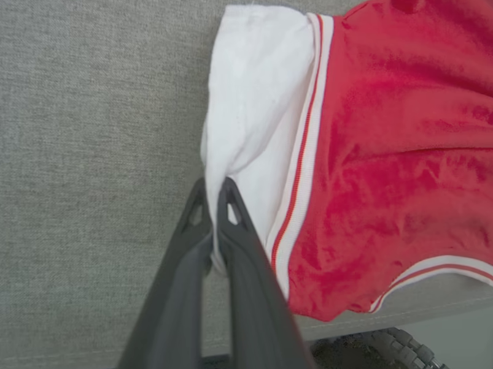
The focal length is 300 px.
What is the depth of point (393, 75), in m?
0.19
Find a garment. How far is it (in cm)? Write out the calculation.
Pixel: (435, 171)
Opposite edges: (367, 1), (430, 276)
Span in the image = √((430 − 367)² + (276 − 1)²) = 282 px
Real span ≈ 19.2 cm
Distance = focal length × real span / span in the image = 300 × 19.2 / 282 = 20.4 cm
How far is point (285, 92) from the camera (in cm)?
14.4
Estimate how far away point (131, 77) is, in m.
0.15
